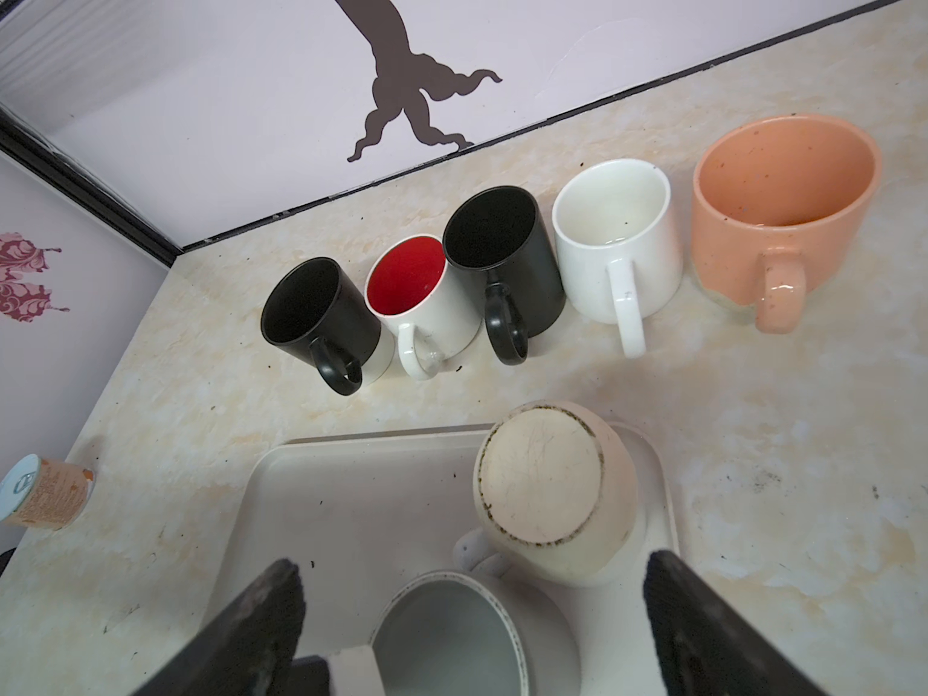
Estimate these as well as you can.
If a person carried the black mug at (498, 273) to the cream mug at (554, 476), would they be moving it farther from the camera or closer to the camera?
closer
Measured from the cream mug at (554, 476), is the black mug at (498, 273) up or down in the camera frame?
up
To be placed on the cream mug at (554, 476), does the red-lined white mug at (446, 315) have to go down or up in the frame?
down
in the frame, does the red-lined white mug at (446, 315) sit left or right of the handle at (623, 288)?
left
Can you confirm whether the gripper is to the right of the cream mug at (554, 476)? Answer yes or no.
no
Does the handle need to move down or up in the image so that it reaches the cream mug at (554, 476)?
down
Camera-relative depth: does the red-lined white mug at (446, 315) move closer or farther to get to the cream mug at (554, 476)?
closer
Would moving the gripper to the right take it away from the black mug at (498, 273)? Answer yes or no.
no
